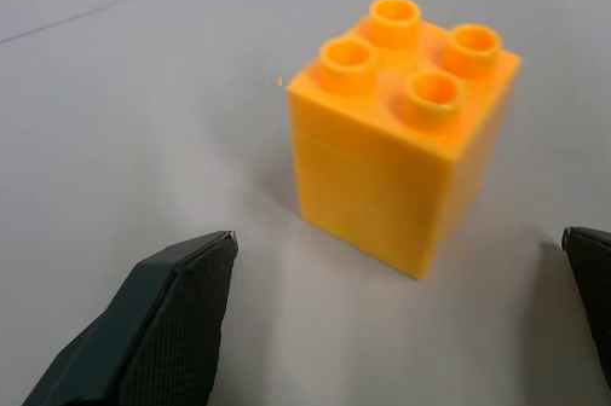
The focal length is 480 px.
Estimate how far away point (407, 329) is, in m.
0.093
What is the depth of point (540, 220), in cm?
10.9
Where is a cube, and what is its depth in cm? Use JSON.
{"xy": [396, 162], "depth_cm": 8.0}
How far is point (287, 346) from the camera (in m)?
0.091
